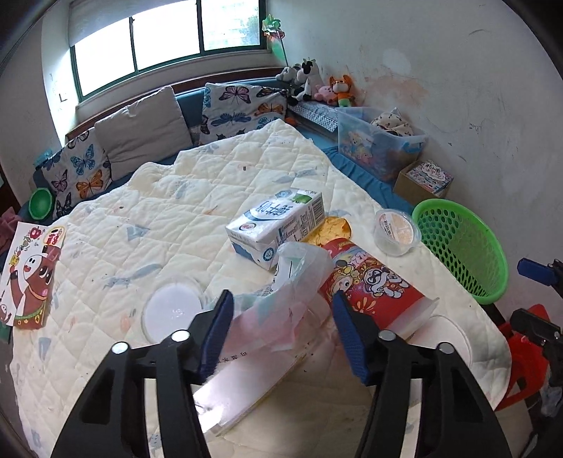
Can you measure point x=433, y=195 to point x=400, y=87?
A) 381 mm B) 629 mm
B

Let me know the depth of point x=248, y=334.
A) 113 mm B) 216 mm
A

Answer this for the image: point x=349, y=236 closer to the camera than point x=356, y=194?
A) No B) Yes
B

nearer the camera? point x=433, y=195 or point x=343, y=181
A) point x=343, y=181 B) point x=433, y=195
A

Find the distance between point x=400, y=87 and the camera.
A) 793 mm B) 460 mm
A

Range to point x=394, y=110?
A) 1672 mm B) 864 mm C) 3233 mm D) 6254 mm
B

Can you estimate how far point x=394, y=110 is from point x=356, y=194?
A) 919 mm B) 1497 mm
A

